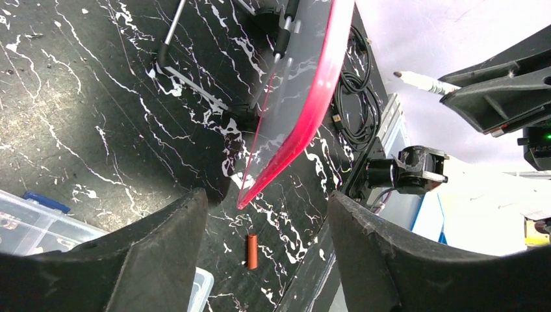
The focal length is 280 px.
Question: How far do I shift left or right to line up with the white marker? [mm]
Answer: right 120

Question: If the gripper moves 49 millimeters in the direction it points, is it still short of the white marker, or not? (Y/N)
Answer: Y.

